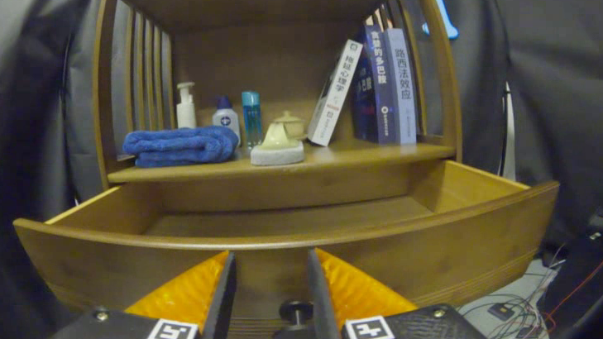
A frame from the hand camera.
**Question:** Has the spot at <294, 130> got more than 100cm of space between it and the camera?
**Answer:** no

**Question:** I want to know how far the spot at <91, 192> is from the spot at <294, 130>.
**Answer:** about 65.7cm

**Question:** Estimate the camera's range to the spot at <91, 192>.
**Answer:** about 65.0cm

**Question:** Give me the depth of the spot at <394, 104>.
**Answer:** about 48.2cm

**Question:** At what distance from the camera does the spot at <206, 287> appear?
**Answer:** about 10.3cm

